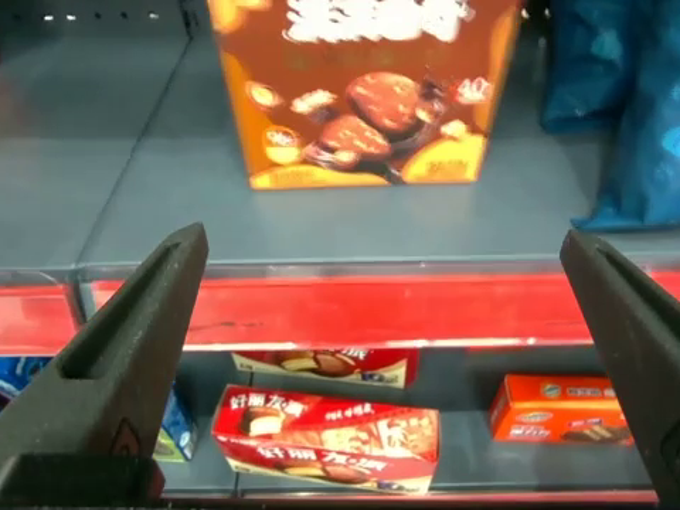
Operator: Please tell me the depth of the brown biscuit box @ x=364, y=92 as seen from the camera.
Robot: Roughly 22.1 centimetres from the viewpoint.
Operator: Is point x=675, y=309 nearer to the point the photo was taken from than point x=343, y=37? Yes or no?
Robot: yes
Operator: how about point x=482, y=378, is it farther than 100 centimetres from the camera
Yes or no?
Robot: no
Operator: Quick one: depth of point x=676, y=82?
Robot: About 20.1 centimetres from the camera.
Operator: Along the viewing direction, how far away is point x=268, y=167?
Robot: That's 25.6 centimetres.
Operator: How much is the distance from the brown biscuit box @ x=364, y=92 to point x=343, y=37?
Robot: About 2.9 centimetres, straight-line.
